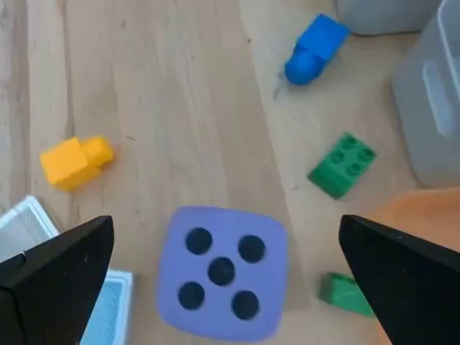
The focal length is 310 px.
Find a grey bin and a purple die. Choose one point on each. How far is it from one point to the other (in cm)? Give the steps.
Grey bin: pixel (447, 80), depth ≈ 20.7 cm
Purple die: pixel (220, 287), depth ≈ 18.5 cm
Offset in the image plane ≈ 20.4 cm
Depth offset = 20.7 - 18.5 = 2.2 cm
Total distance = √(offset in the image plane² + depth offset²) = √(20.4² + 2.2²) = 20.5 cm
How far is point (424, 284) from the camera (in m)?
0.07
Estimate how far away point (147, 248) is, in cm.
27.3
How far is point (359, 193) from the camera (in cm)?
26.7
